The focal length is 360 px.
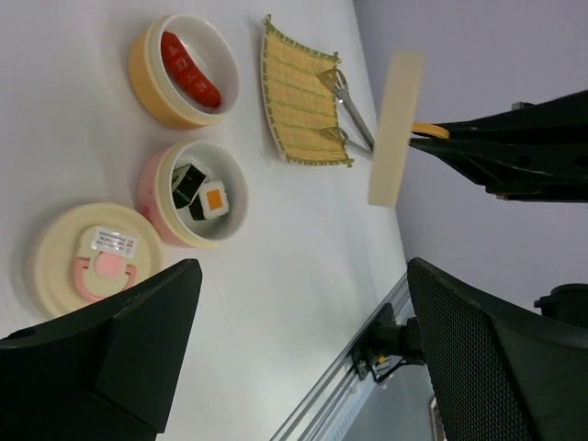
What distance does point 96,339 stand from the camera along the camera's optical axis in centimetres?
7.7

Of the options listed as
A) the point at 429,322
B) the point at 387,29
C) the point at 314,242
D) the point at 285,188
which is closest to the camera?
the point at 429,322

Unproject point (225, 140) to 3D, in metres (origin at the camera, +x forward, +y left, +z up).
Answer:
(0.471, 0.096, 0.106)

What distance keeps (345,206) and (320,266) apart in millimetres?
153

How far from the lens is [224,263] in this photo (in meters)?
0.45

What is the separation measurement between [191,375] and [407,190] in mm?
711

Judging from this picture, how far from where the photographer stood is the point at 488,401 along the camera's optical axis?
84mm

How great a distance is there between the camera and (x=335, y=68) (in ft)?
2.23

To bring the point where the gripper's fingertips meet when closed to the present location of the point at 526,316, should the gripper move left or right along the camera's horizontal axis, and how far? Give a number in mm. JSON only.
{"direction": "right", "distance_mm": 54}

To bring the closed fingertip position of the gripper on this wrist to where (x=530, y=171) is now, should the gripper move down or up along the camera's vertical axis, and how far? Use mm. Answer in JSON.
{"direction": "up", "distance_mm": 52}

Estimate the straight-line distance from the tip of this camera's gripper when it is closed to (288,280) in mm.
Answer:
408

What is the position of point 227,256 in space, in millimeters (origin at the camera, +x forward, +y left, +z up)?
(456, 90, -45)

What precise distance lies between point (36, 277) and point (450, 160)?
336 mm

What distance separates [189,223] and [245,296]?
0.450ft

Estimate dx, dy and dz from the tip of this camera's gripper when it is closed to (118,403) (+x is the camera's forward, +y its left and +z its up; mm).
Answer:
(-64, 44, -25)

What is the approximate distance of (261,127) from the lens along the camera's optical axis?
530 millimetres

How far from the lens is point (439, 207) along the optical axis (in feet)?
2.96

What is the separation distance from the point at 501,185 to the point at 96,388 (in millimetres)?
292

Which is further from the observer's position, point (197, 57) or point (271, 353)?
point (271, 353)

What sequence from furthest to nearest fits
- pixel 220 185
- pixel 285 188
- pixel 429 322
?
1. pixel 285 188
2. pixel 220 185
3. pixel 429 322

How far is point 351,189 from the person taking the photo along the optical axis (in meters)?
0.74

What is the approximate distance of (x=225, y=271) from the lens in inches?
17.80

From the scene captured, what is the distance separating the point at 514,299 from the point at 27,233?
98.1 centimetres

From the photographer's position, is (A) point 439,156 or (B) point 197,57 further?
(B) point 197,57

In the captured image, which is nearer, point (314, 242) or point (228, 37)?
point (228, 37)

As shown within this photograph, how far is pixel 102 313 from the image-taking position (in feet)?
0.29

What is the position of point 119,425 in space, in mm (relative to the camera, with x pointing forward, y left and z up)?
(87, 44, -50)
